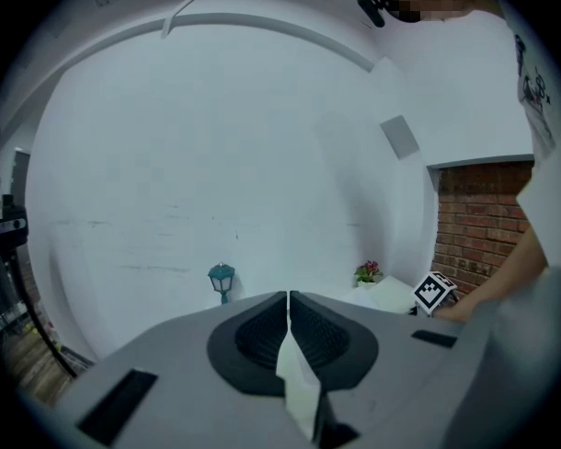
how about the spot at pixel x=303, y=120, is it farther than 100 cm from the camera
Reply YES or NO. NO
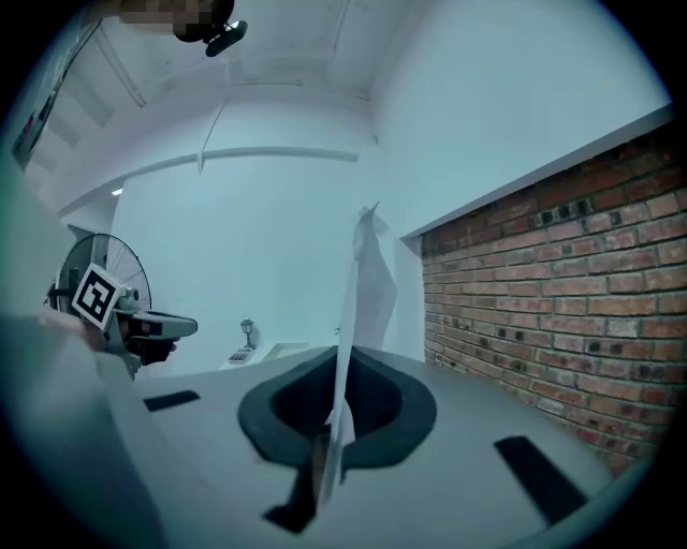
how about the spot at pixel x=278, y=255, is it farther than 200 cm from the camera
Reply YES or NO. NO
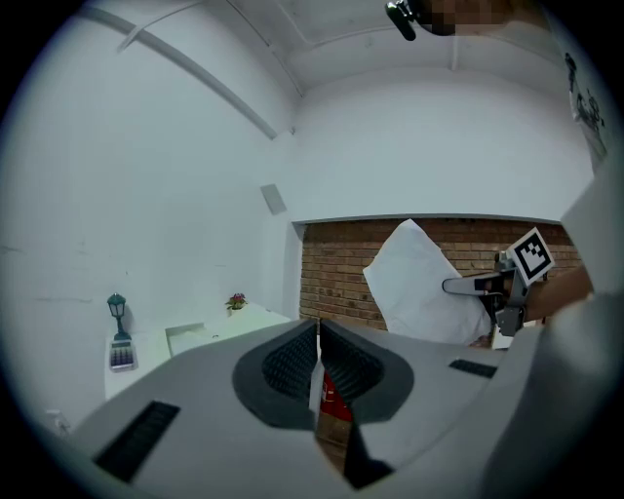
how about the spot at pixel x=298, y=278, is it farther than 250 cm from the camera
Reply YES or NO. NO
